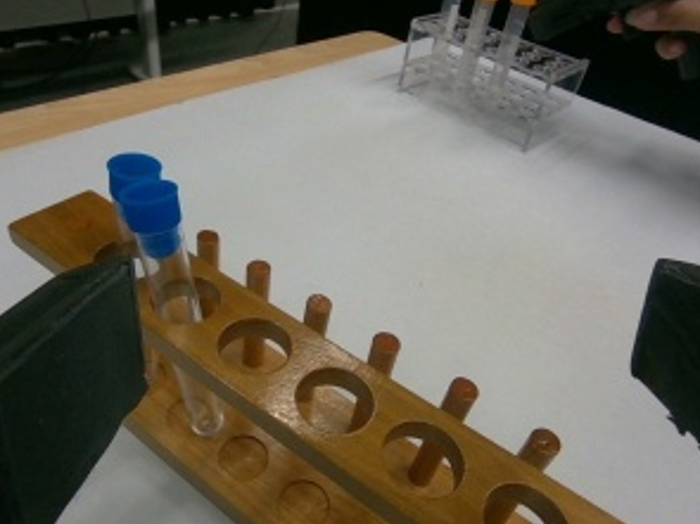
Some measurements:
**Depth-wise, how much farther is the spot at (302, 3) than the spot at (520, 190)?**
Just about 1095 mm.

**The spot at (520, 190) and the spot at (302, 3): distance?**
I get 1336 mm.

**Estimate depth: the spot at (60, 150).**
It's 377 mm away.

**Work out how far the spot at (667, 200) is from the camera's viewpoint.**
I'd say 452 mm.

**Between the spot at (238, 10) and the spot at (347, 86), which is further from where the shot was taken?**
That would be the spot at (238, 10).

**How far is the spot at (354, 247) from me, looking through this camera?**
Looks like 341 mm.

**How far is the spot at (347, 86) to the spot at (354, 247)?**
Around 265 mm.

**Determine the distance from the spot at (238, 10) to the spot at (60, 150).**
Roughly 2395 mm.

